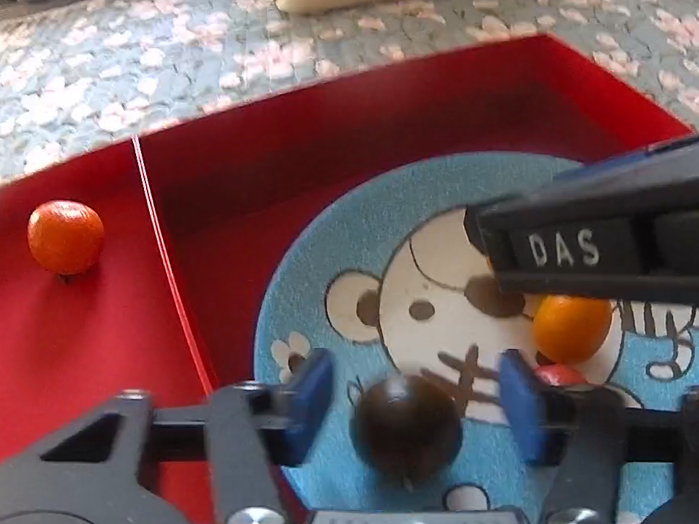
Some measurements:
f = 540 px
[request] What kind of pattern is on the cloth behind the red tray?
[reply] A floral pattern
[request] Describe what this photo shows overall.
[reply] A dark gripper reaches over a red tray or box that holds a round blue plate with a cartoon animal drawn on it. A dark round fruit or vegetable sits between the gripper's fingers, with an orange one and a partly hidden red one nearby on the plate. Another small orange-red one lies on the red surface to the left, and a floral cloth is visible behind.
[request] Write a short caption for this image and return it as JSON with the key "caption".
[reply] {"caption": "A gripper over a blue cartoon plate with small round produce in a red tray"}
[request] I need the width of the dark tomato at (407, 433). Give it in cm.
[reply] 3.0 centimetres
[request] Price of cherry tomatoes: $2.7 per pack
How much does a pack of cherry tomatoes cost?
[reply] $2.7 per pack
